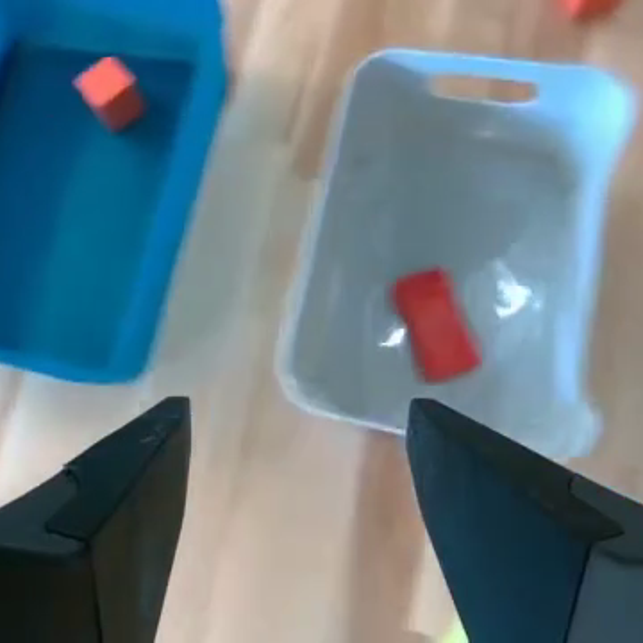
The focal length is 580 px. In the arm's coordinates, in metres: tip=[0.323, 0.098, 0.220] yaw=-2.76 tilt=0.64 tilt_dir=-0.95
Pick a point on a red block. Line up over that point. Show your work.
Red block: pixel (445, 350)
Spot straight below the gripper: (350, 468)
Offset right in the picture ≈ 0.056 m
Offset up in the picture ≈ 0.062 m
Picture right, in the arm's axes = (cos(yaw), sin(yaw)) = (cos(-2.76), sin(-2.76)) = (-0.928, -0.372)
Picture up, in the arm's axes = (-sin(yaw), cos(yaw)) = (0.372, -0.928)
Move = offset right × picture right + offset up × picture up = 0.056 × (-0.928, -0.372) + 0.062 × (0.372, -0.928) = (-0.029, -0.078) m
New position = tip + move = (0.323, 0.098) + (-0.029, -0.078) = (0.294, 0.020) m
Distance to move = √((-0.029)² + (-0.078)²) = 0.083 m
Lined up before the move (within 0.02 m)? 0.083 ≥ 0.02, so no
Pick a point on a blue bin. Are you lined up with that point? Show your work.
Blue bin: pixel (13, 250)
Spot straight below the gripper: (350, 468)
Offset right in the picture ≈ -0.221 m
Offset up in the picture ≈ 0.147 m
Picture right, in the arm's axes = (cos(yaw), sin(yaw)) = (cos(-2.76), sin(-2.76)) = (-0.928, -0.372)
Picture up, in the arm's axes = (-sin(yaw), cos(yaw)) = (0.372, -0.928)
Move = offset right × picture right + offset up × picture up = -0.221 × (-0.928, -0.372) + 0.147 × (0.372, -0.928) = (0.260, -0.054) m
New position = tip + move = (0.323, 0.098) + (0.260, -0.054) = (0.583, 0.044) m
Distance to move = √(0.260² + (-0.054)²) = 0.266 m
Lined up (within 0.02 m)? 0.266 ≥ 0.02, so no
